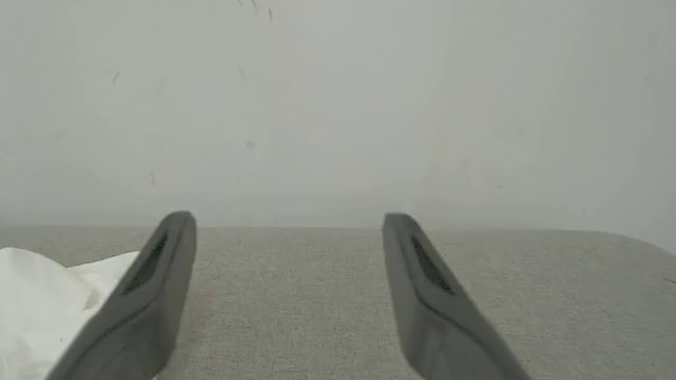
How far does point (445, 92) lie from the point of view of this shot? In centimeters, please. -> 58.8 cm from the camera.
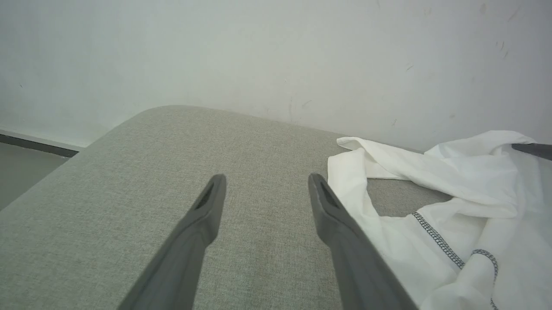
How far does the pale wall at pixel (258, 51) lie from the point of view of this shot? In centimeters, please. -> 48.9 cm from the camera.
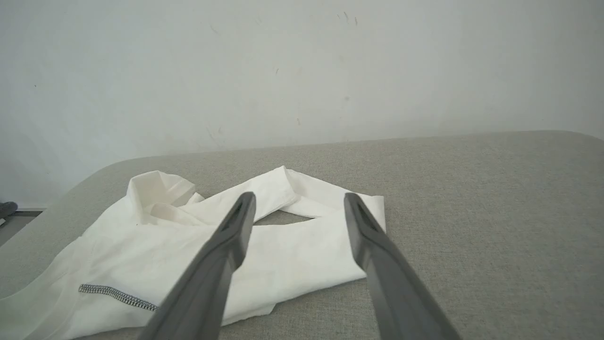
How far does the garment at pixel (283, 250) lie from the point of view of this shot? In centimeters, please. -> 24.7 cm from the camera.
